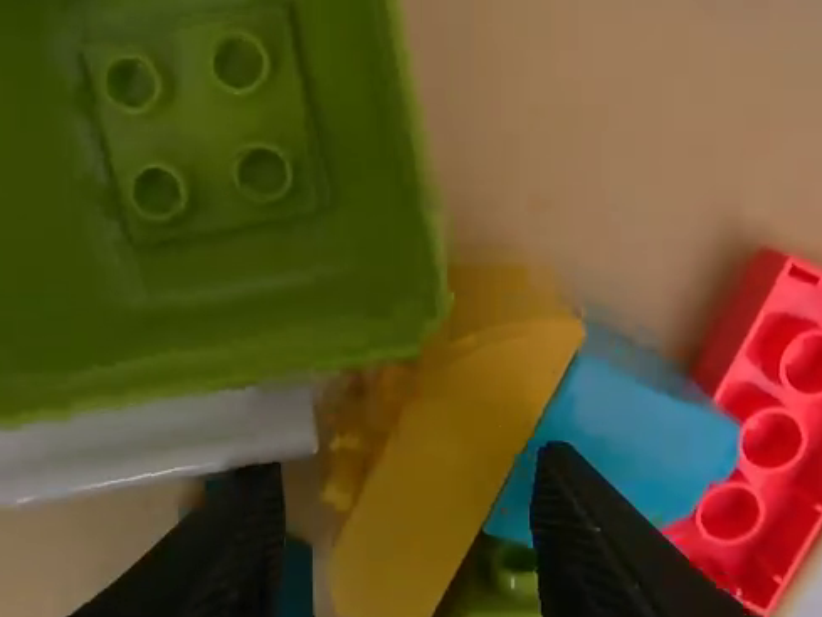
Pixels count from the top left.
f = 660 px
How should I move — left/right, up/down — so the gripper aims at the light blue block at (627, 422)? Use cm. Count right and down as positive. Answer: [+3.3, -0.4]
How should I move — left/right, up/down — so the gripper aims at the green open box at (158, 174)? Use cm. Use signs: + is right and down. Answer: [-4.2, -3.5]
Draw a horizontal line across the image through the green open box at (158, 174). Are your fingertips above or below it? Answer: below
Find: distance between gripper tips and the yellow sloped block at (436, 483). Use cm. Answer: 0.7
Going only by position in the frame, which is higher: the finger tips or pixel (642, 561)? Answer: the finger tips
